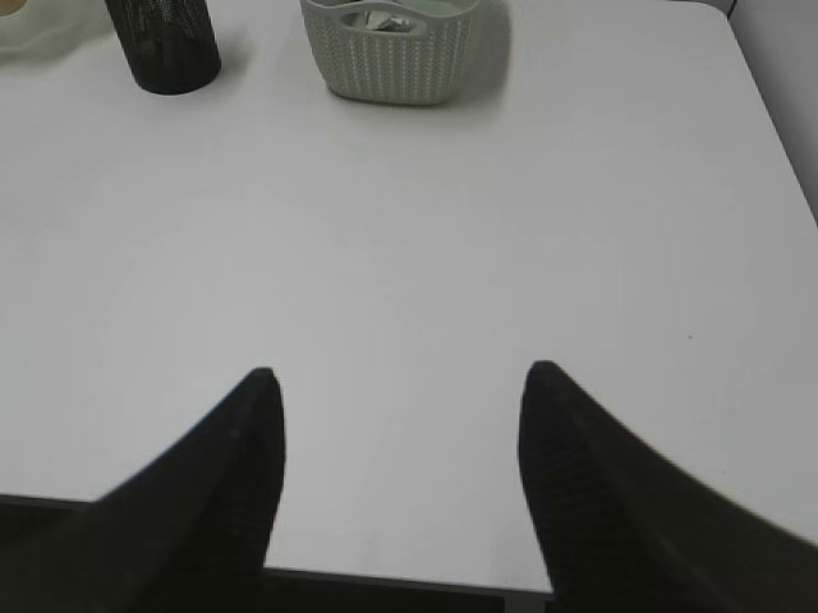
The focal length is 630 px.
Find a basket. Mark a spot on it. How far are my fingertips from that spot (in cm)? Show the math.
Where the fingertips would meet: pixel (405, 414), depth ≈ 12.1 cm
Basket: pixel (416, 67), depth ≈ 49.5 cm
Forward = object depth − fingertip depth = 49.5 − 12.1 = 37.4 cm
Right of the fingertips ≈ 0.4 cm
Down from the fingertips ≈ -19.6 cm
Total distance = √(forward² + right² + down²) = √(37.4² + 0.4² + (-19.6)²) = 42.2 cm
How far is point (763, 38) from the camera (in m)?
0.58
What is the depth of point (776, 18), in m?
0.56
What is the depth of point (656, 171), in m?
0.48
